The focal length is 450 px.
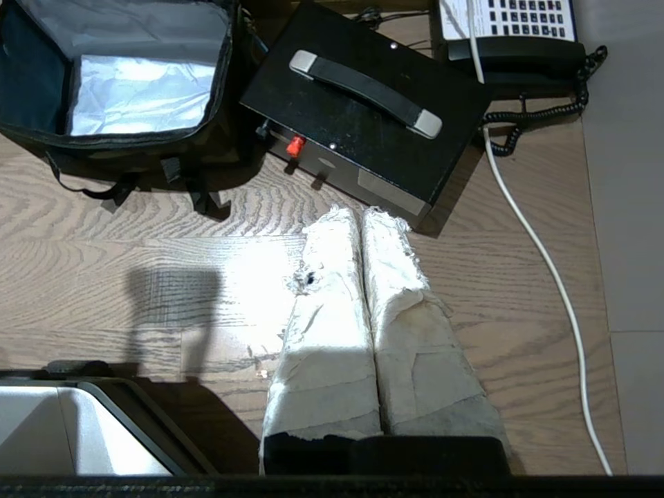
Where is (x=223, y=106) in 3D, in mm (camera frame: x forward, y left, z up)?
(529, 130, 170)

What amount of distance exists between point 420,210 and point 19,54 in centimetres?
56.5

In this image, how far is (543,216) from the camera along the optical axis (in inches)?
26.10

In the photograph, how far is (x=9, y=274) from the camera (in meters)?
0.66

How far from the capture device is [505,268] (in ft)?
2.13

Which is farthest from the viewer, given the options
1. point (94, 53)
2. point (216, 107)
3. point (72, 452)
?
point (94, 53)

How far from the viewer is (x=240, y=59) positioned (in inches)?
21.77

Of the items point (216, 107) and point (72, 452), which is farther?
point (216, 107)

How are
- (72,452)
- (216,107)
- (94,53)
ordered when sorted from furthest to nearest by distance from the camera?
(94,53) → (216,107) → (72,452)

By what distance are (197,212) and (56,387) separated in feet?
1.11

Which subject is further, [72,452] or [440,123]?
[440,123]

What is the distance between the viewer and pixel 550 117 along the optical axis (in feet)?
2.22

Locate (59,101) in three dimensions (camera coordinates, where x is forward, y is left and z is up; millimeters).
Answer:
(670, 418, 226)

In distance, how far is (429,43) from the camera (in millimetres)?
719

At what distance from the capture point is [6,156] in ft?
2.27

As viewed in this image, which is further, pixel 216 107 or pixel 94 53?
pixel 94 53

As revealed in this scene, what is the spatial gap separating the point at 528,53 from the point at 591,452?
1.834 feet

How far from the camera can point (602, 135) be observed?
0.64m

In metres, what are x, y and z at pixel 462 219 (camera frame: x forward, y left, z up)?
(0.665, -0.191, 0.043)

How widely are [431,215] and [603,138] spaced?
259 millimetres

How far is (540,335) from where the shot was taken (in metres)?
0.64

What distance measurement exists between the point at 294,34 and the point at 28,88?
0.38 m

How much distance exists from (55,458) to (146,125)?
49.2 centimetres
